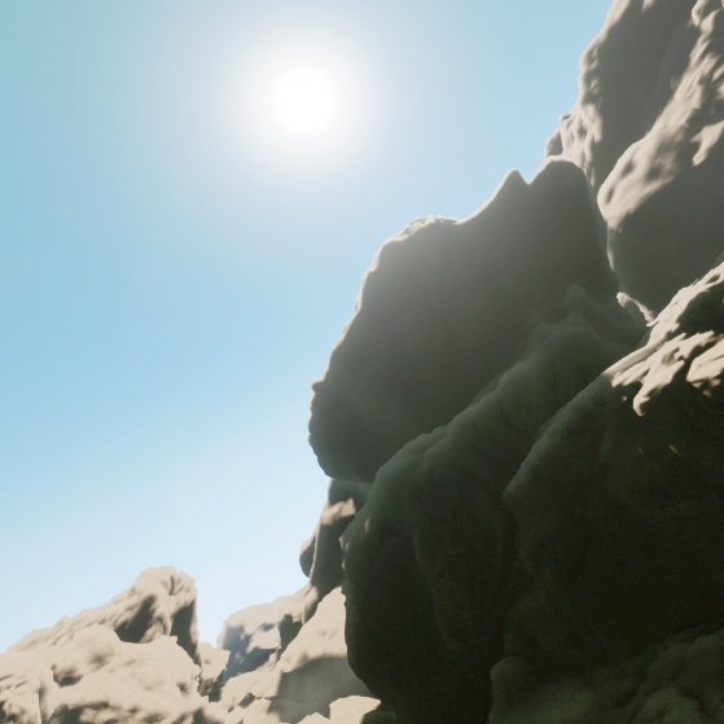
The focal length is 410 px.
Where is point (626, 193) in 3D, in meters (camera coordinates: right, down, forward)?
(48.49, -31.03, 76.72)

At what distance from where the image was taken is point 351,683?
77.8 meters

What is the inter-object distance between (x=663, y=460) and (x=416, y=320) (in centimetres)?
2996

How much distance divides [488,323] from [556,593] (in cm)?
2793

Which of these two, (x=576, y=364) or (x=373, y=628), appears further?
(x=576, y=364)

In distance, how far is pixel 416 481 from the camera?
28378 mm

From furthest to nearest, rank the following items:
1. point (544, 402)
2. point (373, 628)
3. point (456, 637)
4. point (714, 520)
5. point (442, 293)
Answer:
point (442, 293), point (544, 402), point (373, 628), point (456, 637), point (714, 520)

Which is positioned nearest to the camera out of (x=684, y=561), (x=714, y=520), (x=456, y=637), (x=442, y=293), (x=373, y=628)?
(x=714, y=520)

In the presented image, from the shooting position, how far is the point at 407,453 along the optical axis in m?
32.2

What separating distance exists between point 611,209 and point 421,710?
8615 centimetres

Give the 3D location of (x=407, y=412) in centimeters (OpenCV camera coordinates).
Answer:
(483, 535, 4467)

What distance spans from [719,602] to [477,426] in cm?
1472

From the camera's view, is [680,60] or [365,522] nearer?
[365,522]

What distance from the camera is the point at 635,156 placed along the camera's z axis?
251ft

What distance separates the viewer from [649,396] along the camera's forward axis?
1791cm

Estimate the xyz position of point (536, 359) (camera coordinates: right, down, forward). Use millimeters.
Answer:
(13576, -246, 32600)

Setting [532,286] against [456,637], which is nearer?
[456,637]

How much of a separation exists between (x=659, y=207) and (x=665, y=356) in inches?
2690

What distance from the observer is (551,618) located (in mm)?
22684

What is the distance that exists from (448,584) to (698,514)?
1429 cm

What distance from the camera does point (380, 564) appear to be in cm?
2864

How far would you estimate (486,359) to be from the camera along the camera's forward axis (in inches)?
1720

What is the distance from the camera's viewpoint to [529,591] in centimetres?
2572
